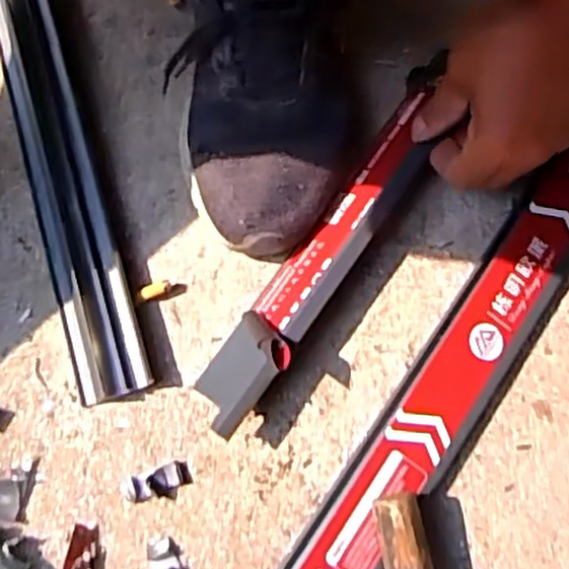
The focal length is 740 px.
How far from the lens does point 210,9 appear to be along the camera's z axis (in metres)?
0.441

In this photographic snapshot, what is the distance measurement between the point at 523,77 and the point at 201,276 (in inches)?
9.13

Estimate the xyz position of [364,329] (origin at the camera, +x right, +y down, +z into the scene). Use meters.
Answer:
(0.052, 0.029, 0.477)

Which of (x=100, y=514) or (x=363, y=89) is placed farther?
(x=363, y=89)

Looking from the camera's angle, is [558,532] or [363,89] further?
[363,89]

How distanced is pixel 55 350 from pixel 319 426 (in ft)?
0.562

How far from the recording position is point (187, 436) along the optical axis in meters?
0.459

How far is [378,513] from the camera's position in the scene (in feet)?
1.362

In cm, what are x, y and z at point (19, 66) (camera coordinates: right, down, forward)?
(-18.3, -15.1, 51.7)

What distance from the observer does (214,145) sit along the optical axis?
46.3 centimetres

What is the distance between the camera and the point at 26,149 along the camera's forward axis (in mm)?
507

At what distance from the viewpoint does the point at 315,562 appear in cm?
41.7

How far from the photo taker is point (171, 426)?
1.511ft

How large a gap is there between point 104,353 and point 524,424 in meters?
0.264

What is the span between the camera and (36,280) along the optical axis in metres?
0.485

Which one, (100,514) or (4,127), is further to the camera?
(4,127)

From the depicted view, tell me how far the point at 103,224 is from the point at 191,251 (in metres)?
0.058

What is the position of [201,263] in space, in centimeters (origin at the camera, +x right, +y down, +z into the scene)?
(-5.4, -1.4, 48.9)

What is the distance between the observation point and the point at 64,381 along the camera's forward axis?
1.530 feet

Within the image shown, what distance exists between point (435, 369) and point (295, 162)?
154 mm

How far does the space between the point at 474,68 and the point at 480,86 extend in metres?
0.011
